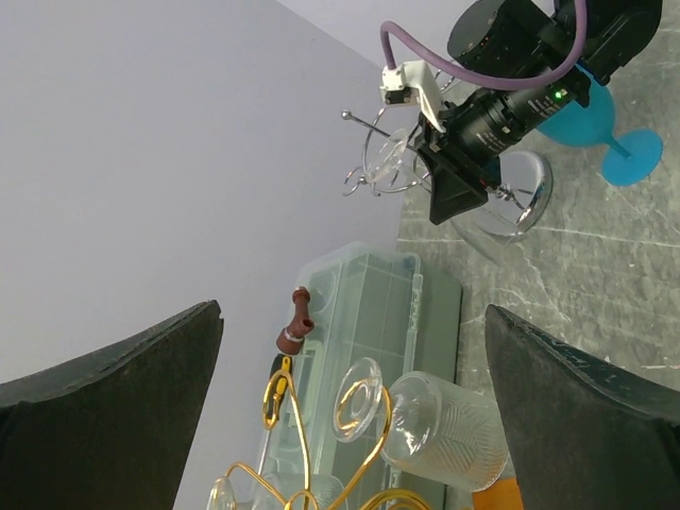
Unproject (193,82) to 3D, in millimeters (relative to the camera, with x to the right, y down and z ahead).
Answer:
(-248, -295, 800)

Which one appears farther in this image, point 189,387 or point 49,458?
point 189,387

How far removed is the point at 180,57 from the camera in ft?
2.612

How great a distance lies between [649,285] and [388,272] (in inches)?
12.66

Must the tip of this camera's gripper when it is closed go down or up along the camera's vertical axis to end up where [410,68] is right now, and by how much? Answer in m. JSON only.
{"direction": "up", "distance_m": 0.196}

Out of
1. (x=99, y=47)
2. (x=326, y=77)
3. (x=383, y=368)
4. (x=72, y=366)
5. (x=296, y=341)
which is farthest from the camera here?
(x=326, y=77)

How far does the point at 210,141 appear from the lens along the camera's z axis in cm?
79.4

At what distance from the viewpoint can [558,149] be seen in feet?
2.137

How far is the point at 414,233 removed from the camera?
0.909 meters

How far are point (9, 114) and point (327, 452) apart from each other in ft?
2.060

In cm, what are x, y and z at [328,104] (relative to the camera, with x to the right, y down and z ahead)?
(-2.1, -30.5, 93.4)

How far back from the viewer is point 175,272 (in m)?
0.722

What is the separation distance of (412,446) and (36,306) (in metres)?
0.564

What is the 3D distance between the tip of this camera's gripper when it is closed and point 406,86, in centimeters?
33.2

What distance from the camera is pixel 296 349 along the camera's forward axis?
0.673 metres

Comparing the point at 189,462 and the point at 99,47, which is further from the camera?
the point at 99,47

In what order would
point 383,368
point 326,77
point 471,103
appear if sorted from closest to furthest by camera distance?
point 471,103 → point 383,368 → point 326,77

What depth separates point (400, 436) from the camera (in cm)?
29.3

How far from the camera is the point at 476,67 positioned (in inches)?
14.64

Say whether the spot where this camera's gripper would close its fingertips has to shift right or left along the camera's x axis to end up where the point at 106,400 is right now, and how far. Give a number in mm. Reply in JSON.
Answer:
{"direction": "left", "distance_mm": 47}

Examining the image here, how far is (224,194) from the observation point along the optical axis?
0.787m

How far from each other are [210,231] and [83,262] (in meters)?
0.186

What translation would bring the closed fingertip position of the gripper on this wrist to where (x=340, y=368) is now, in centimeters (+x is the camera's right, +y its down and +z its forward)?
(-0.2, 12.7, 43.9)

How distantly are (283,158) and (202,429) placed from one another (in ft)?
1.565

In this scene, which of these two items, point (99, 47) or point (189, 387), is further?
point (99, 47)

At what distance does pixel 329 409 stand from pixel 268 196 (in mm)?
407

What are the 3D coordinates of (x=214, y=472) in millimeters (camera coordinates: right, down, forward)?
(-186, 322, 687)
